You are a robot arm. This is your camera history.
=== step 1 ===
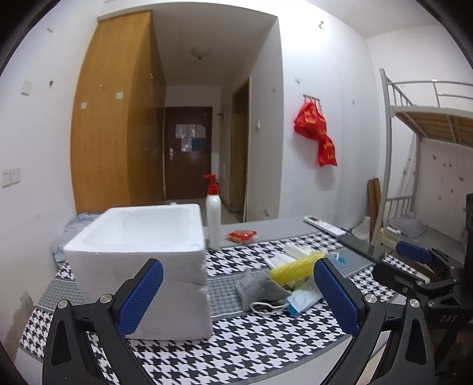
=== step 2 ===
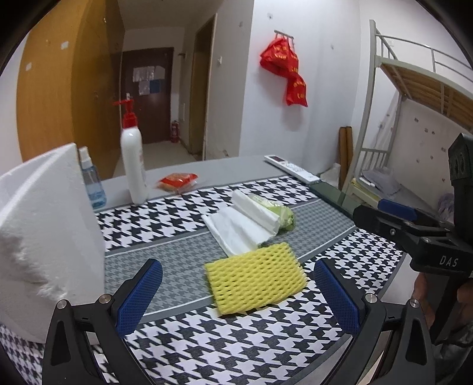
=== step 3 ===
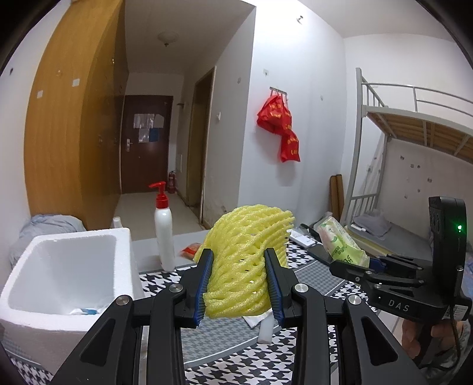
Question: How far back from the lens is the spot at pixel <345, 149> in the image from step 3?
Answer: 211.0 cm

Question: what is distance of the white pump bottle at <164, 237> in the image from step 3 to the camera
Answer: 35.0 cm

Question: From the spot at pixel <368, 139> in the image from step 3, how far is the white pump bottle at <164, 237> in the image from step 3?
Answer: 246.0 cm

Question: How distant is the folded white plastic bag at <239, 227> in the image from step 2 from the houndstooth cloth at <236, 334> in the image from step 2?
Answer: 15.0 cm

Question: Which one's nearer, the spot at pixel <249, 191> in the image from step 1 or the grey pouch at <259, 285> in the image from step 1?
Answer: the grey pouch at <259, 285> in the image from step 1

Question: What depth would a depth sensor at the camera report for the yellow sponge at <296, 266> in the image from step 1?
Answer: 29.5 cm

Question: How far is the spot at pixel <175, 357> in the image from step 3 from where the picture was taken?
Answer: 4.0 cm

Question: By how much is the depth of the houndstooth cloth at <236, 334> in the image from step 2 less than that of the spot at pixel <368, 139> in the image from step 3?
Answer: 160.3 cm

